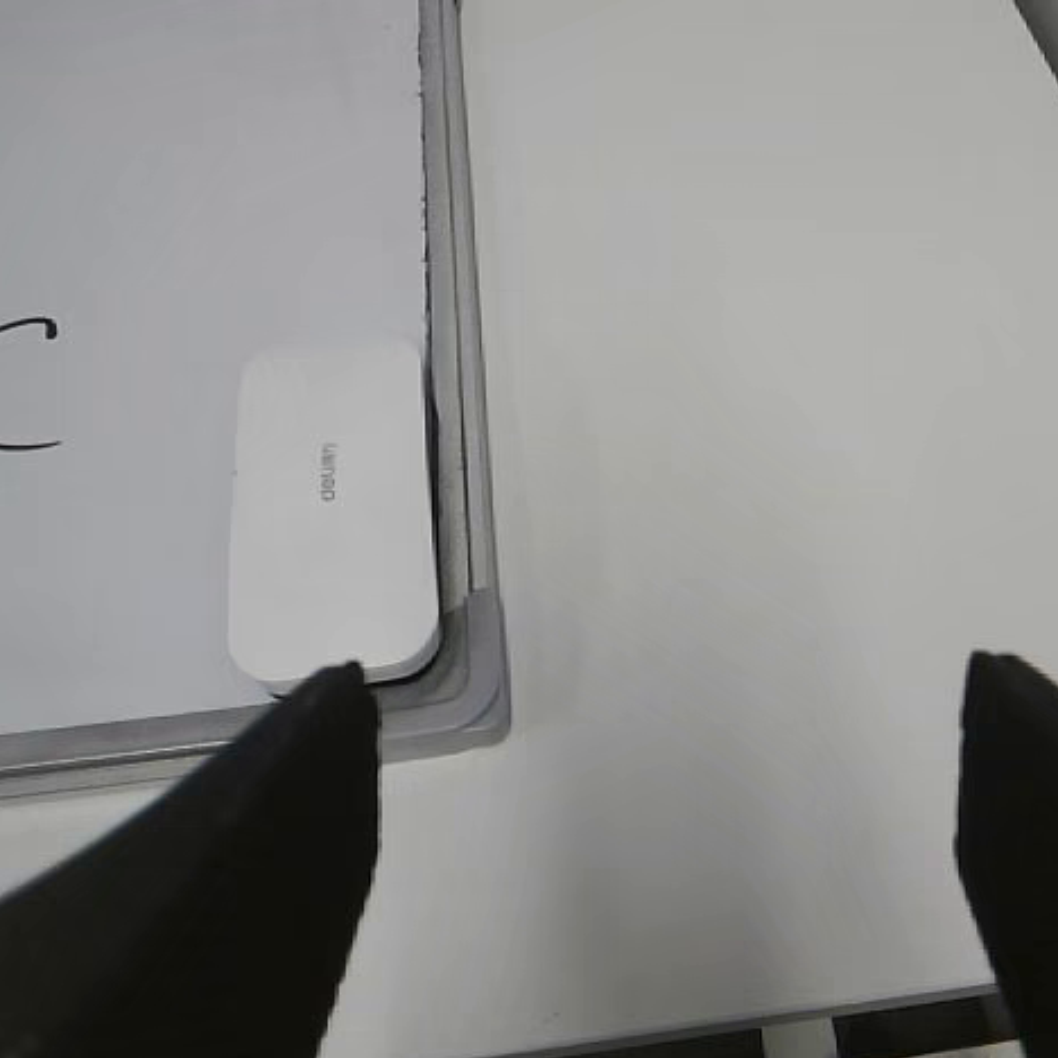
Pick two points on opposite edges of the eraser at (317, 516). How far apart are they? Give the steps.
Real size ≈ 6.1 cm
Opposite edges: (231, 522), (430, 510)
Size in the image = √((430 − 231)² + (522 − 510)²) = 199 px
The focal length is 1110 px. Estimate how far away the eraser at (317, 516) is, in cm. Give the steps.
Depth = focal length × real size ÷ size in the image = 1110 × 6.1 ÷ 199 = 34.0 cm
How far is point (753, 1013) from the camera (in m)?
0.306
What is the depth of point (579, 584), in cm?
38.1
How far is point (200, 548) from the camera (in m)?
0.374
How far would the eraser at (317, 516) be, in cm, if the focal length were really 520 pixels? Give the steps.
Depth = focal length × real size ÷ size in the image = 520 × 6.1 ÷ 199 = 15.9 cm
